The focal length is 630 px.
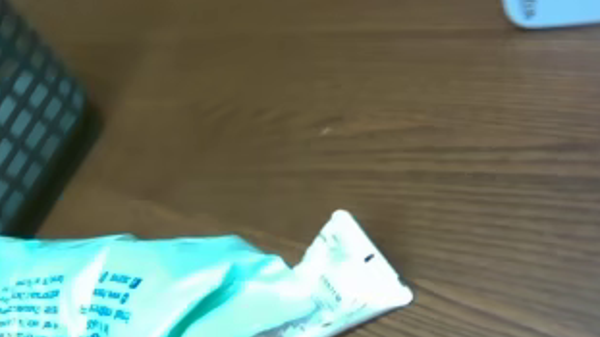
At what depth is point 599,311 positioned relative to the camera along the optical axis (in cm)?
38.2

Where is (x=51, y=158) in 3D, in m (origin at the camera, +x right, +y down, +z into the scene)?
(-0.268, -0.013, 0.648)

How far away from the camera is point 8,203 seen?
2.022 ft

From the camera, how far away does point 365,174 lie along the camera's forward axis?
19.99 inches

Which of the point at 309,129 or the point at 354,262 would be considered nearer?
the point at 354,262

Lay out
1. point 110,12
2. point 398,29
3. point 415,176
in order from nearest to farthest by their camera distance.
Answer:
point 415,176, point 398,29, point 110,12

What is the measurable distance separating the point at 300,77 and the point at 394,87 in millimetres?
99

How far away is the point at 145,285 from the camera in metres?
0.089

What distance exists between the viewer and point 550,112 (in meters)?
0.469

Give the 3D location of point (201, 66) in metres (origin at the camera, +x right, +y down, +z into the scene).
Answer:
(-0.108, -0.111, 0.688)

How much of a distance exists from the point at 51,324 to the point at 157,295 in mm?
32

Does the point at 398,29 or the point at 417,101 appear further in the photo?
the point at 398,29

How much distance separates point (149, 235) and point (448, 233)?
27.5 cm

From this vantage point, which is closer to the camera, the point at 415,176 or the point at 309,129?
the point at 415,176

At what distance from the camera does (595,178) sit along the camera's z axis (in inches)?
16.90

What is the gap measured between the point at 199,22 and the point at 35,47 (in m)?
0.198

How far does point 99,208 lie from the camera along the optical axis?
2.086 feet

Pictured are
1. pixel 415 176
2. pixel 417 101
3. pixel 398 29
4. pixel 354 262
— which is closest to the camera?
pixel 354 262

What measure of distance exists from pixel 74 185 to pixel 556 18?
1.585 feet

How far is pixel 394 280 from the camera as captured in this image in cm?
43.0

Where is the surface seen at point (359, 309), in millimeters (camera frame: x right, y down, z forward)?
(39, 94, 425)

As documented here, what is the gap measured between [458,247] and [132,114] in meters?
0.410

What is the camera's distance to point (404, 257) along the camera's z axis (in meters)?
0.453
